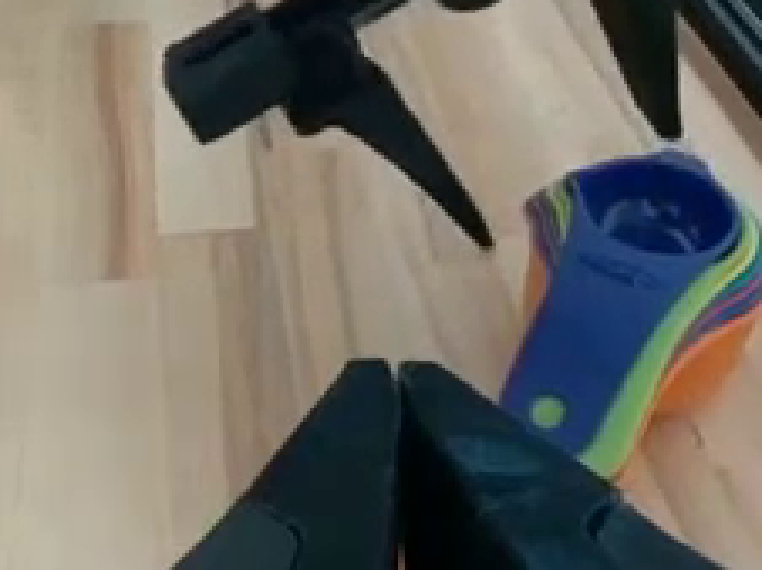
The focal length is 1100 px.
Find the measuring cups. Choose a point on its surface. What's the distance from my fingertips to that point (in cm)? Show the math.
Where the fingertips would meet: at (407, 400), depth ≈ 10.9 cm
Measuring cups: at (642, 301), depth ≈ 33.4 cm
Forward = object depth − fingertip depth = 33.4 − 10.9 = 22.5 cm
Right of the fingertips ≈ 9.4 cm
Down from the fingertips ≈ 0.8 cm
Straight-line distance = √(forward² + right² + down²) = √(22.5² + 9.4² + 0.8²) = 24.4 cm
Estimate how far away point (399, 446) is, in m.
0.086
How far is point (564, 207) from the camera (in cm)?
37.1
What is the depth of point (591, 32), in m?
0.592
